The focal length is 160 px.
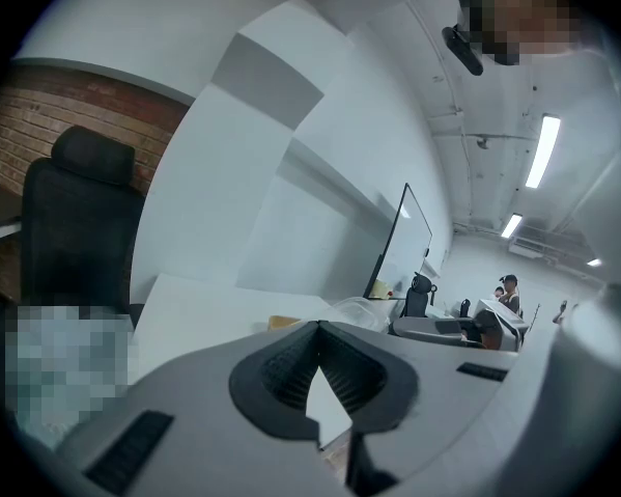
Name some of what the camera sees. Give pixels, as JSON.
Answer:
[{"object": "black chair", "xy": [79, 233]}]

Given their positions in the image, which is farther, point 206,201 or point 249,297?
point 249,297

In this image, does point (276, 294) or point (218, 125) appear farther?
point (276, 294)

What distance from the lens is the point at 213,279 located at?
551 millimetres

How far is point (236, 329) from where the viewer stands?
373mm

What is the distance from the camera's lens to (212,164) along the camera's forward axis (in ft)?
1.479

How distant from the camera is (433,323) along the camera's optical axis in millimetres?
136

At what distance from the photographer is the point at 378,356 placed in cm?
6.2

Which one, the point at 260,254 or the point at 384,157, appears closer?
the point at 260,254

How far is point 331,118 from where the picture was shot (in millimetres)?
684

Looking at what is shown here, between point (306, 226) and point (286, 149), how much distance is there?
453 mm

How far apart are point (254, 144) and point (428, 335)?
27.57 inches

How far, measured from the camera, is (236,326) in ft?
1.264

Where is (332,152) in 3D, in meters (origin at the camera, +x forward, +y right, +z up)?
(0.743, 0.114, 0.510)

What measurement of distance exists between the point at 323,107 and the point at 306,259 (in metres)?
0.891

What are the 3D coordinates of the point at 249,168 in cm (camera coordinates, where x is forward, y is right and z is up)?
(52.7, -22.9, 29.9)

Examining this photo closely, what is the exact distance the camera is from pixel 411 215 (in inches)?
43.05

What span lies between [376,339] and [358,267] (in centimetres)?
133.9
